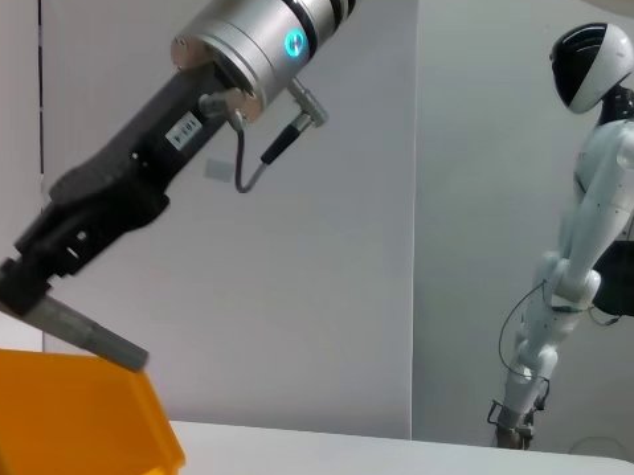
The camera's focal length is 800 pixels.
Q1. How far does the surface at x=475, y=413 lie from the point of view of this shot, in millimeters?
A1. 2682 mm

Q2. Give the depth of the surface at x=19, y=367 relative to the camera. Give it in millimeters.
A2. 534 mm

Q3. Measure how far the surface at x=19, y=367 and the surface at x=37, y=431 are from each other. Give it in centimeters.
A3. 4.5 cm

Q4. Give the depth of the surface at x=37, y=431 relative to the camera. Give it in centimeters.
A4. 52.6 cm

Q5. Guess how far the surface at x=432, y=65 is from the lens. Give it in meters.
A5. 2.682 m

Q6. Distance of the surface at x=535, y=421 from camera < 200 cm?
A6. No

